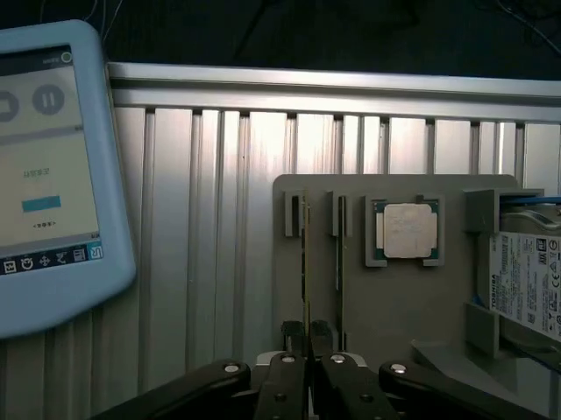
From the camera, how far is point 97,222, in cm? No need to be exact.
Around 25 centimetres.
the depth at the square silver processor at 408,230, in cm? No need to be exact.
Around 27 centimetres.
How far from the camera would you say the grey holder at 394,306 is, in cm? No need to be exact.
Around 29 centimetres.
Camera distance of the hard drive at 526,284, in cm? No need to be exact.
Around 23 centimetres.
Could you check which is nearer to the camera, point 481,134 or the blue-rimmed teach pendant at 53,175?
The blue-rimmed teach pendant at 53,175.
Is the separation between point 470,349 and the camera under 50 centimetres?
Yes.
